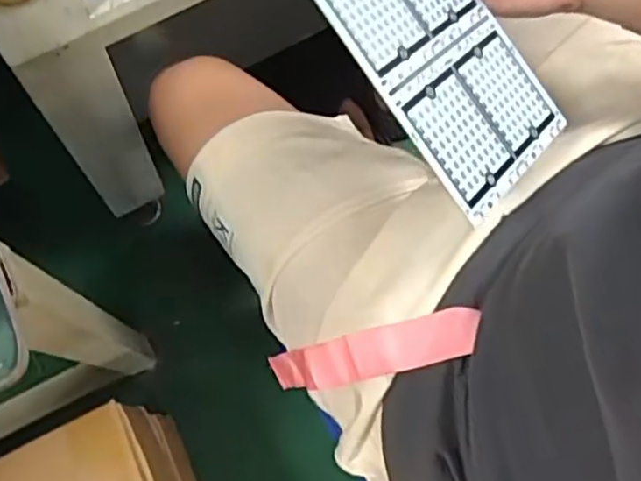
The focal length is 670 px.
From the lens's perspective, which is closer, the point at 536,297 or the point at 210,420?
the point at 536,297

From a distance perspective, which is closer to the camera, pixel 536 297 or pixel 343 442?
pixel 536 297

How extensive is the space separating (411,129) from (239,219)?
0.777 ft

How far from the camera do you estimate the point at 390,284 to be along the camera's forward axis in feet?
1.632

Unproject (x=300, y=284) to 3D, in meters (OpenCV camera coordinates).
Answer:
(-0.018, 0.032, 0.546)

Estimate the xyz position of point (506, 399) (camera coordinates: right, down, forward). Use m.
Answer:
(0.092, 0.077, 0.378)

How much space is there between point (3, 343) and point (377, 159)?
0.332 meters

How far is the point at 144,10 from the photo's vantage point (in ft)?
1.910

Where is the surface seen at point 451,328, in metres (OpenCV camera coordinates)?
(0.079, 0.052, 0.452)

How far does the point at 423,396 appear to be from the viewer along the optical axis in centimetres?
46.4

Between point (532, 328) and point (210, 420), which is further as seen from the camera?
point (210, 420)

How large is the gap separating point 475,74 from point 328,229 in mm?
186

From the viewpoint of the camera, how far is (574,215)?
1.268 feet

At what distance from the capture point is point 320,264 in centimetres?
54.0

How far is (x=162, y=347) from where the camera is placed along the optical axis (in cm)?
105.7

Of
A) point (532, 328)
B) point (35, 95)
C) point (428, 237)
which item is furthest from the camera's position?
point (35, 95)

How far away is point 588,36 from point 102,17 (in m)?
0.407

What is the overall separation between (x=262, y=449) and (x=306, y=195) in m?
0.577

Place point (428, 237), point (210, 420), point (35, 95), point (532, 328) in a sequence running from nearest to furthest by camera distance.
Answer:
1. point (532, 328)
2. point (428, 237)
3. point (35, 95)
4. point (210, 420)

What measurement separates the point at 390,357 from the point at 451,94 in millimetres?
190

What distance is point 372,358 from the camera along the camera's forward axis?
491 mm

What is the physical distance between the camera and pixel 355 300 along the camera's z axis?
511 mm

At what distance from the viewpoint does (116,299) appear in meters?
1.047
